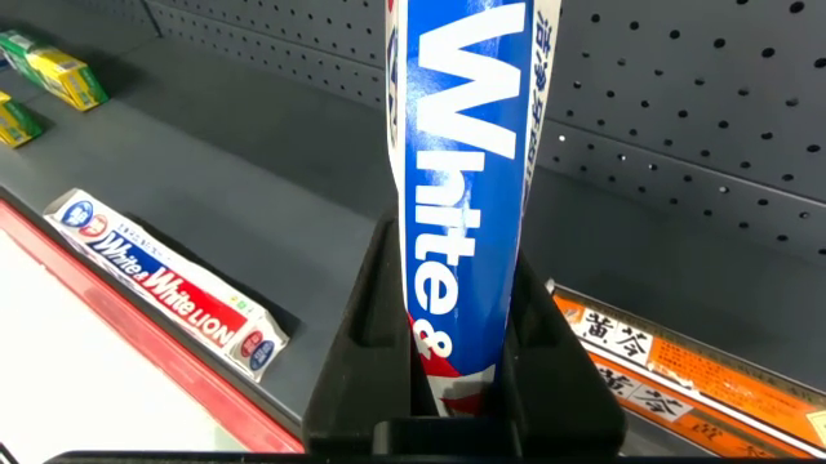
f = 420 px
Query: How far from the camera would you say the toothpaste box near (225, 320) is? I need it in cm. Roughly is fine. Tell me briefly.
Result: The camera is 25 cm from the toothpaste box near (225, 320).
Query: Guess how far the red strip near (251, 425) is from the lens. I need it in cm. Roughly is fine. Tell me briefly.
Result: Somewhere near 27 cm.
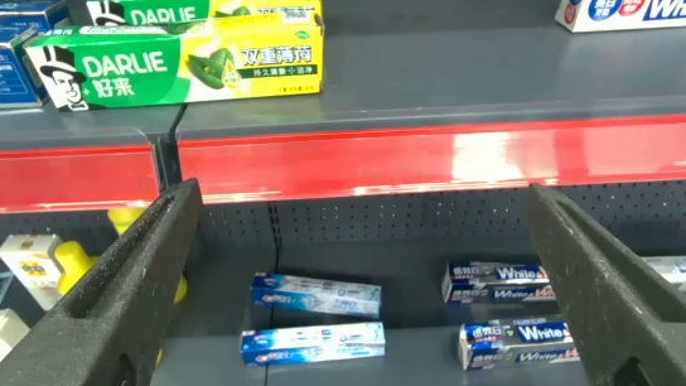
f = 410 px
Query: How far from the camera would you say the red shelf lip near (661, 148) is? I need it in cm. Roughly is fine. Tell me briefly.
Result: The camera is 25 cm from the red shelf lip near (661, 148).
Query: Guess how far the toothpaste box near (285, 346) is from the lens. I need it in cm. Roughly is fine. Tell me briefly.
Result: Somewhere near 61 cm.
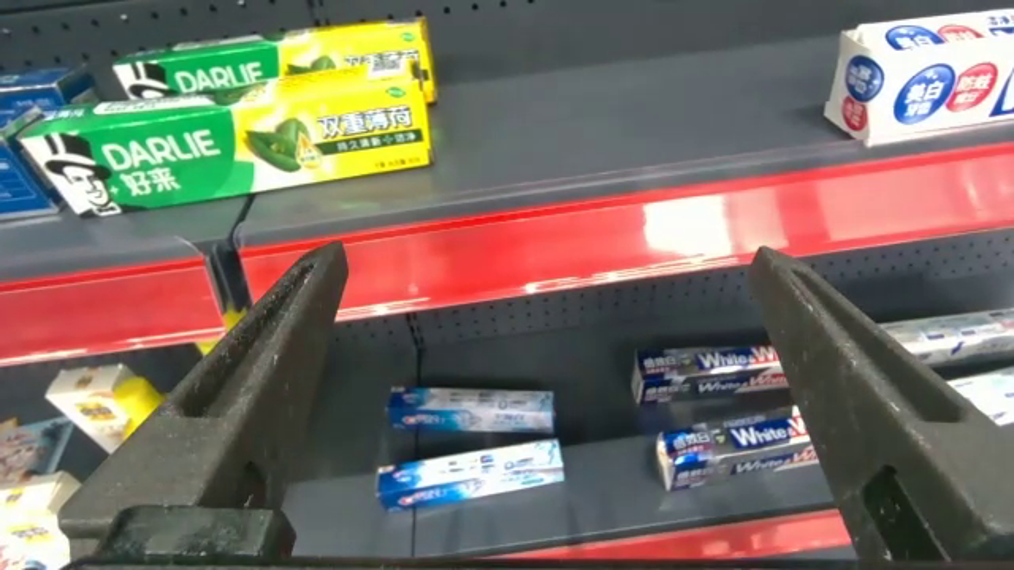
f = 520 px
Query: How far from the camera would you say the white box near (921, 86) is? I need it in cm. Roughly is fine. Tell me briefly.
Result: The camera is 22 cm from the white box near (921, 86).
Query: Guess how far the toothpaste box near (449, 480) is from the lens. I need it in cm. Roughly is fine. Tell me briefly.
Result: Somewhere near 59 cm.
